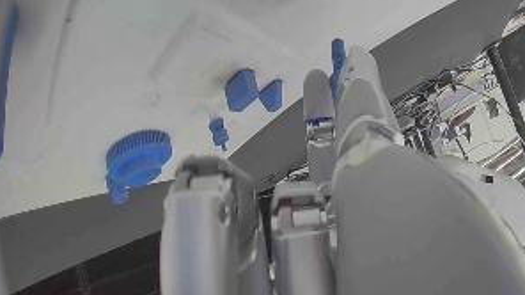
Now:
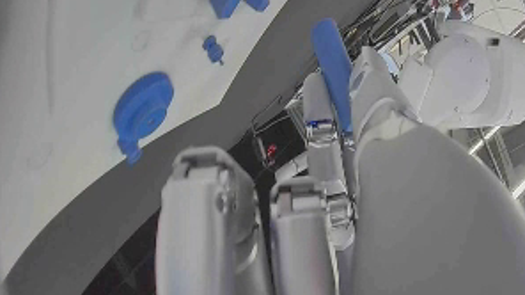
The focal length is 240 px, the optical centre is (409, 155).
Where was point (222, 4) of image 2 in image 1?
[236, 99]
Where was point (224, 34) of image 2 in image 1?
[231, 117]
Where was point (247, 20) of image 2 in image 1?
[257, 114]
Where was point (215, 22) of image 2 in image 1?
[226, 107]
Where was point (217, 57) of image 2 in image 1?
[221, 142]
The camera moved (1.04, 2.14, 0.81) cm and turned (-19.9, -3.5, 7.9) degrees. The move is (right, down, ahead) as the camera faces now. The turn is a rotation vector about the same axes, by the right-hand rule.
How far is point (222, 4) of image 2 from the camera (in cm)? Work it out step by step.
Match in image 1: (236, 99)
Lens distortion: too large to triangulate
Estimated depth: about 12.8 cm
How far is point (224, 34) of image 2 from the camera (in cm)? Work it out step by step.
Match in image 1: (231, 117)
Lens distortion: too large to triangulate
Estimated depth: about 18.1 cm
